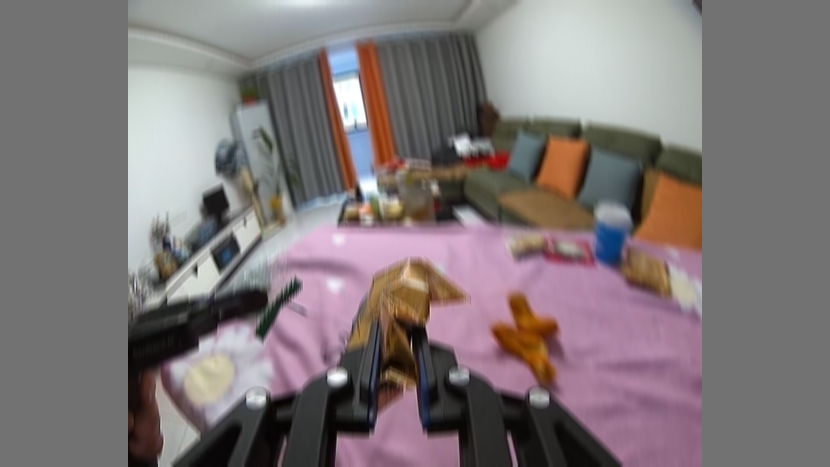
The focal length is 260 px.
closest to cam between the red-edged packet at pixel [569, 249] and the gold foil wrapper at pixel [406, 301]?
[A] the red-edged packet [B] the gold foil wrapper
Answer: B
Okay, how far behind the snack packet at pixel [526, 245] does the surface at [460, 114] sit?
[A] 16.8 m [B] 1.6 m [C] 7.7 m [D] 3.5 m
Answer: D
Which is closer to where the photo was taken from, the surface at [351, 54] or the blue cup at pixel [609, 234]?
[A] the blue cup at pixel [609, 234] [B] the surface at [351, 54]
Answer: A
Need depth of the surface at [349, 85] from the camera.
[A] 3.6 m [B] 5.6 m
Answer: A
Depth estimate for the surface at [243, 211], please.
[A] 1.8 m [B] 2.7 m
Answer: B
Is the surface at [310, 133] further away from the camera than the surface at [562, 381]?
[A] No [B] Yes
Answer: B
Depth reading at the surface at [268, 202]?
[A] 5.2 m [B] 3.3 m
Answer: B
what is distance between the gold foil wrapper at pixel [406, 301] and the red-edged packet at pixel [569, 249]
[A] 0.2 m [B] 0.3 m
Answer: B
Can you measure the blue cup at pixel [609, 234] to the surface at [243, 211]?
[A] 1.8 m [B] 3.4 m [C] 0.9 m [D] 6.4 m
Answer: B
